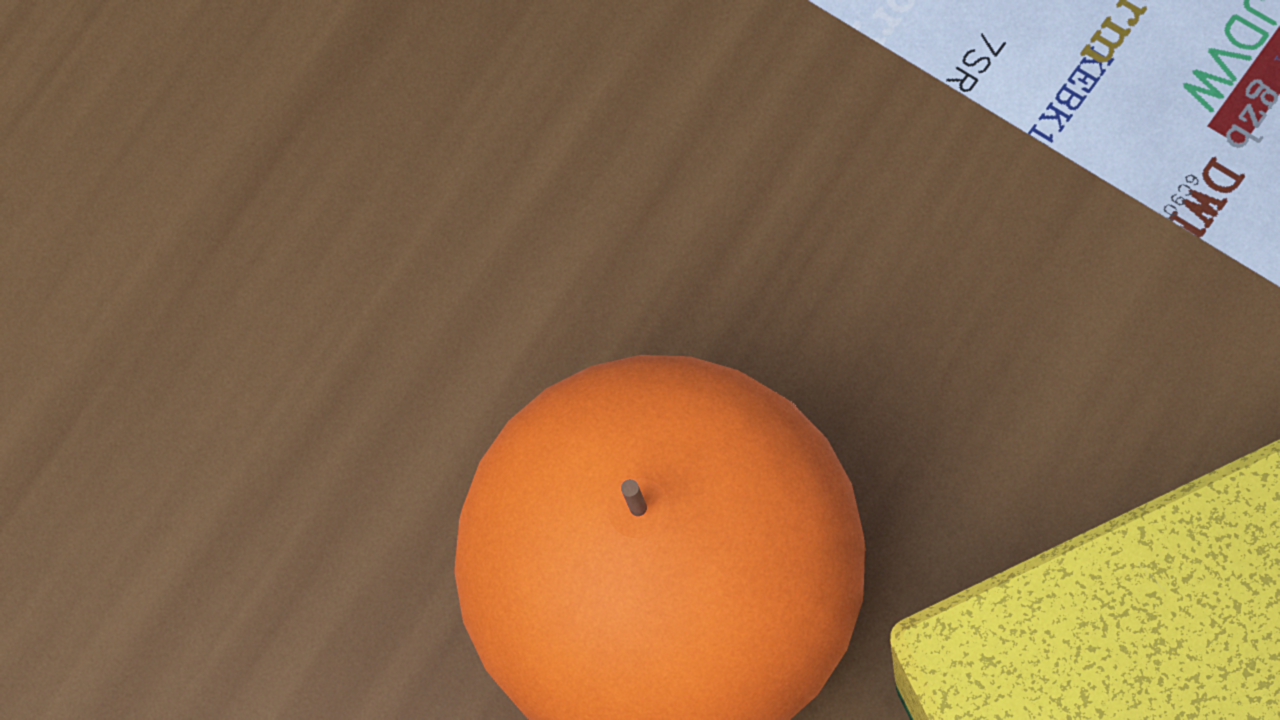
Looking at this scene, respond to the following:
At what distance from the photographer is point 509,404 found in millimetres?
444

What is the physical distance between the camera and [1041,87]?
452 millimetres

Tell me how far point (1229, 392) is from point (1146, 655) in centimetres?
6.6

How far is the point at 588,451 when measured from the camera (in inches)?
15.01

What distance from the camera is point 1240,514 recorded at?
386 mm

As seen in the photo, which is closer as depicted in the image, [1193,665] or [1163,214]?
[1193,665]

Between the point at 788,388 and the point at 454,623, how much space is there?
0.067m

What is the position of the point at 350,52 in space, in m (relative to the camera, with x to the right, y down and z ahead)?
(-0.051, -0.054, 0.470)

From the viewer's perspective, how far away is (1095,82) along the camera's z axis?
45.1 centimetres

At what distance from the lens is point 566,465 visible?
1.250 ft

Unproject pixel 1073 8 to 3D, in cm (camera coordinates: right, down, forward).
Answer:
(7.4, -6.0, 45.6)

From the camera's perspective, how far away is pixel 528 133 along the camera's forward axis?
0.460 metres

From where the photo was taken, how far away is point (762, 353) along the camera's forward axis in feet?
1.451

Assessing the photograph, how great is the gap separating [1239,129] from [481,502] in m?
0.148

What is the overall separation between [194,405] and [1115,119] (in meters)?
0.163

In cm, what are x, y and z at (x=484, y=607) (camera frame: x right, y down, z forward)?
(-2.3, 3.6, 38.7)

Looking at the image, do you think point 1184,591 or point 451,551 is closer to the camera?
point 1184,591

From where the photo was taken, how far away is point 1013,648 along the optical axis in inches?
15.09

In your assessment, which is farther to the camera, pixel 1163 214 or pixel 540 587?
pixel 1163 214

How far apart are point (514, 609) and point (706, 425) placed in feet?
0.125

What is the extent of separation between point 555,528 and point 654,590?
17mm
